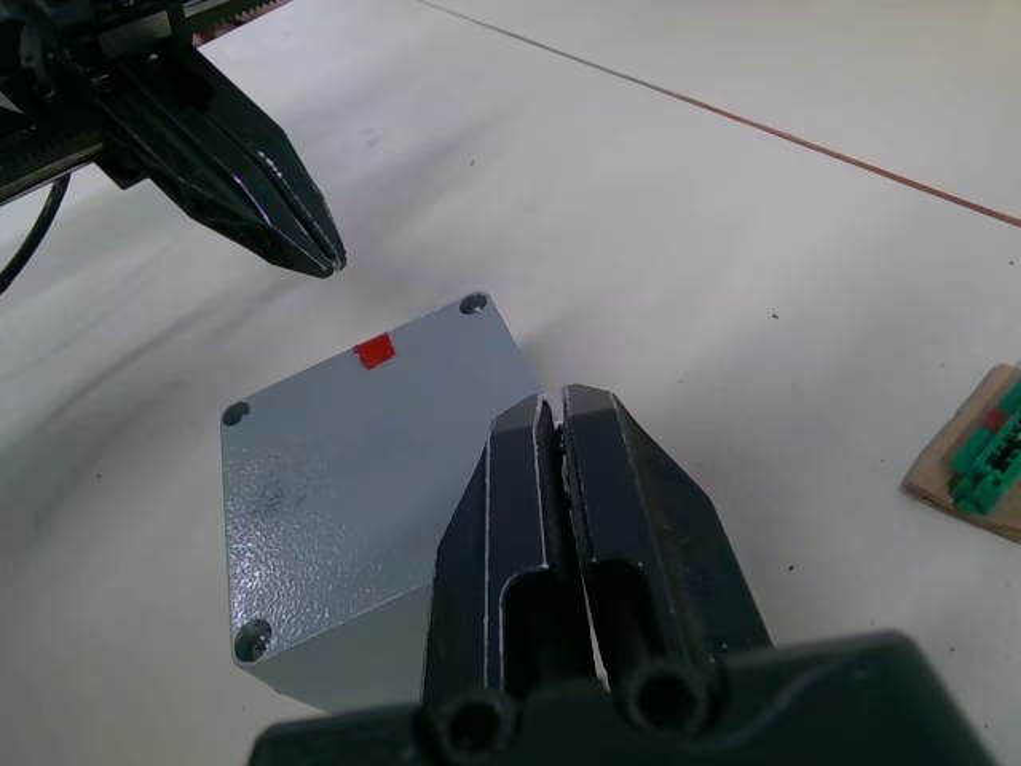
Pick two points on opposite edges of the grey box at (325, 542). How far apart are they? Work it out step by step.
Actual size ≈ 7.9 cm
Opposite edges: (269, 684), (413, 321)
Size in the image = √((413 − 269)² + (684 − 321)²) = 391 px
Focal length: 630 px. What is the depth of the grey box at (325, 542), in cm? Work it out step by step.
Depth = focal length × actual size / size in the image = 630 × 7.9 / 391 = 12.7 cm
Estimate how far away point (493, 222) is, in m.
0.271
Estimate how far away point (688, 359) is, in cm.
20.4
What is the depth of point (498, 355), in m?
0.138
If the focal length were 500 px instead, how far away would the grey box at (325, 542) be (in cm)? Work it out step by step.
Depth = focal length × actual size / size in the image = 500 × 7.9 / 391 = 10.1 cm
